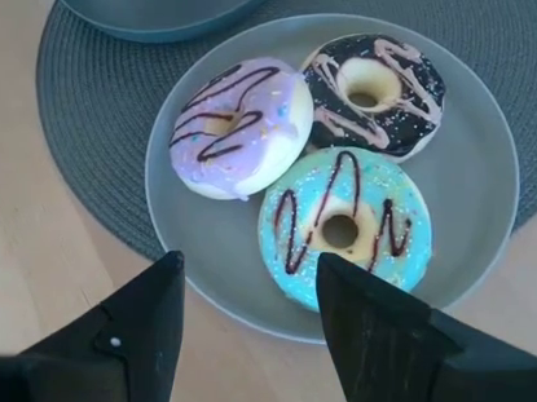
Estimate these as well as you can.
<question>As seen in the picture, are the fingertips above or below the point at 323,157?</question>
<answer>In the picture, the fingertips are below the point at 323,157.</answer>
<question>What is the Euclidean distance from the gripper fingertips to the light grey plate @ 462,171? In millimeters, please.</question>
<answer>From the end effector fingertips to the light grey plate @ 462,171 it is 176 millimeters.</answer>
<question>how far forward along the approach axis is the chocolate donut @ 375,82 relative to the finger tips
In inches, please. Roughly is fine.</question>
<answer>The axial distance from the jaws to the chocolate donut @ 375,82 is 6 inches.</answer>
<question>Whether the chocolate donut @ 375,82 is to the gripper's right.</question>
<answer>Yep.</answer>
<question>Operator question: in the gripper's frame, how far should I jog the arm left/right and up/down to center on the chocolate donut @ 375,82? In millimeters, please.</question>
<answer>To line the gripper up with the chocolate donut @ 375,82 in its own frame, it should move 78 millimeters to the right and 40 millimeters up.</answer>
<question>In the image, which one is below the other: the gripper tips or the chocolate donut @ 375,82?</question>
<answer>The gripper tips appear below the chocolate donut @ 375,82 in the image.</answer>
